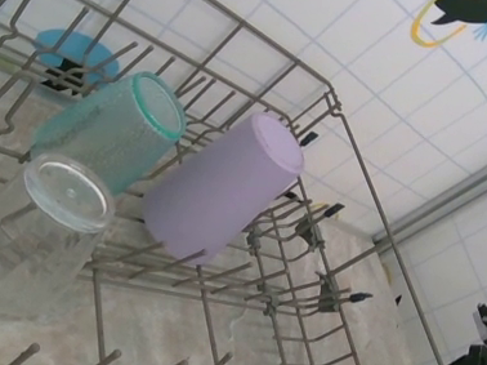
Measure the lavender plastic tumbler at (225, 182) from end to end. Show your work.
Actual size: about 13.9 cm
Endpoints: (162, 241), (284, 128)
Apparent size = sqrt((284 - 162)^2 + (241 - 128)^2) = 166 px
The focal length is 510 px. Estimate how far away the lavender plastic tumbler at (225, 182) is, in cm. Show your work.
Distance = focal length * actual size / apparent size = 510 * 13.9 / 166 = 42.7 cm
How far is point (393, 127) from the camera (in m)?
0.70
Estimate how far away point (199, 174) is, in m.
0.41
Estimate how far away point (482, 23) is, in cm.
58.3
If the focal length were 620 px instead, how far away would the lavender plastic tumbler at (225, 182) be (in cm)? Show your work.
Distance = focal length * actual size / apparent size = 620 * 13.9 / 166 = 51.9 cm
